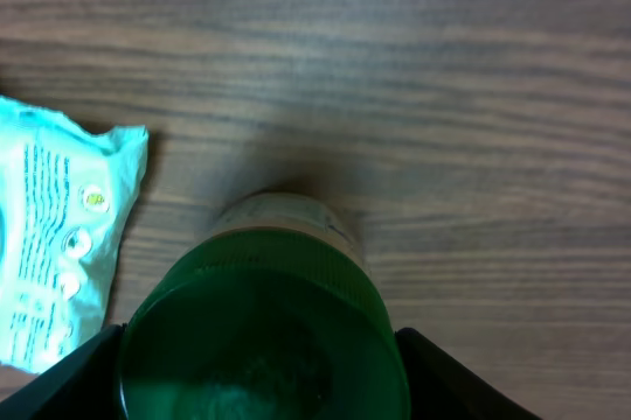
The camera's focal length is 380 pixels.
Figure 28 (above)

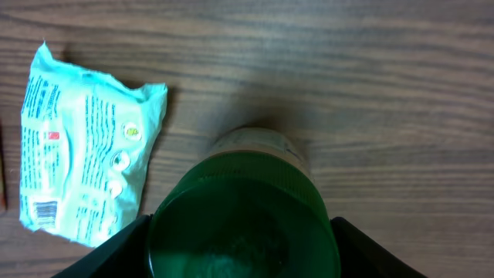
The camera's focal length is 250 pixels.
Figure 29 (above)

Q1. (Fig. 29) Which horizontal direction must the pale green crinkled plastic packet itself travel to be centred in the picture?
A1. right

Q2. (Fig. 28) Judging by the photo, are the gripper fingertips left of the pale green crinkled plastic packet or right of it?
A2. right

